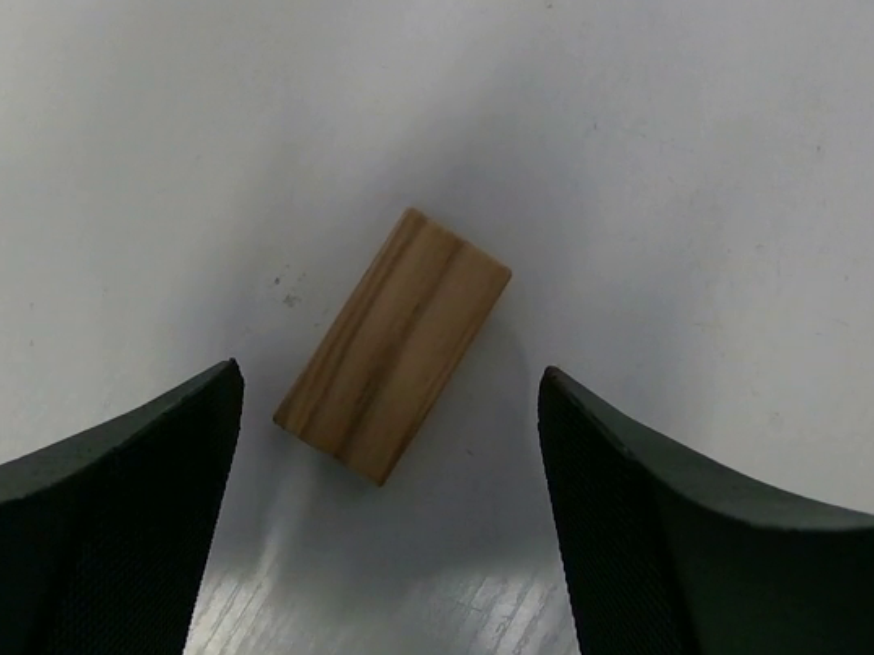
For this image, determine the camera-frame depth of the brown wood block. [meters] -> 0.147m.
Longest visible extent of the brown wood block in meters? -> 0.059m.
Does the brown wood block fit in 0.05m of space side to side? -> Yes.
